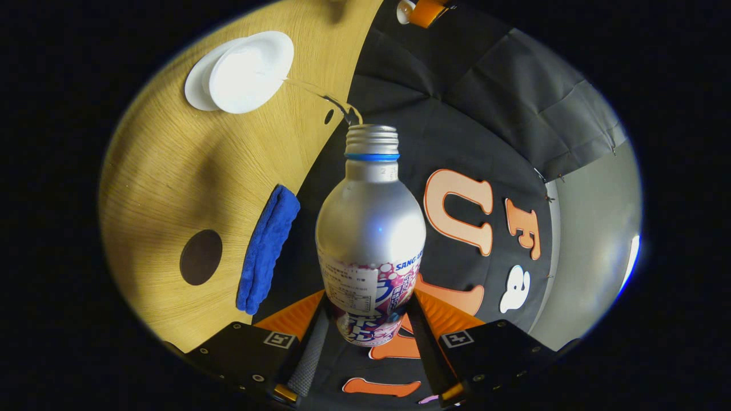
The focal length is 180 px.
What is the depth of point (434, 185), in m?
0.541
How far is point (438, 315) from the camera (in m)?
0.088
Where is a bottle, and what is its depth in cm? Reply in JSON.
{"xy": [370, 228], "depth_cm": 7.5}
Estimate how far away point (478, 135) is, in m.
0.605
